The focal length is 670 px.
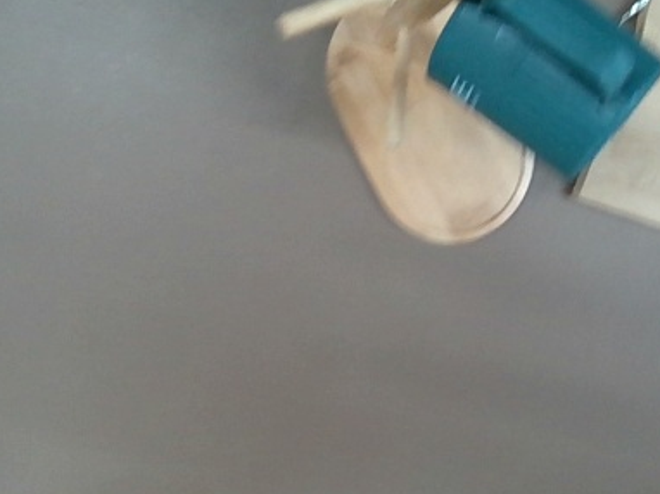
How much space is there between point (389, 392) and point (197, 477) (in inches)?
7.72

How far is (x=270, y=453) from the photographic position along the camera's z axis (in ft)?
2.019

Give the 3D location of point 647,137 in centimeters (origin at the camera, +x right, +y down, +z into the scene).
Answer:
(27.1, -9.3, 56.8)

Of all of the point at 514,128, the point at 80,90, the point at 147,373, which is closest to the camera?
the point at 514,128

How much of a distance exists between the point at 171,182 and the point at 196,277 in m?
0.083

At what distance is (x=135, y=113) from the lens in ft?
1.842

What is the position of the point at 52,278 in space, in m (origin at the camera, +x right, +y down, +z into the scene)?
(-0.236, 0.028, 0.579)

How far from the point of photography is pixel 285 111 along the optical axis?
56.7cm

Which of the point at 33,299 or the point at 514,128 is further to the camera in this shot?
the point at 33,299

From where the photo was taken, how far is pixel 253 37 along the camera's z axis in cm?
55.7

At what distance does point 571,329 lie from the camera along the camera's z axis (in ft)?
2.000

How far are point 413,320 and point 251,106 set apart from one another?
23.2 centimetres

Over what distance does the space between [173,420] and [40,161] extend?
0.821 ft

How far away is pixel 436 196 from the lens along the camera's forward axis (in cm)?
57.6

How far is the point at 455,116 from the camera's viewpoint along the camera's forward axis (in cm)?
56.5

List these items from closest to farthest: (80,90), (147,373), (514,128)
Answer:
(514,128), (80,90), (147,373)

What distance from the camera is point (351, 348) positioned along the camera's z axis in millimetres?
603

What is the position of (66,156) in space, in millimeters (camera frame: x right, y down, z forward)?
(-216, -73, 564)

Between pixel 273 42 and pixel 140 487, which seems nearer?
pixel 273 42

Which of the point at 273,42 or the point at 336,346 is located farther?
the point at 336,346

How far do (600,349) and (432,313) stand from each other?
6.54 inches

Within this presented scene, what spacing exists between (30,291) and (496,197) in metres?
0.408

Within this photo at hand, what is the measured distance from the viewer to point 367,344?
60.3 cm
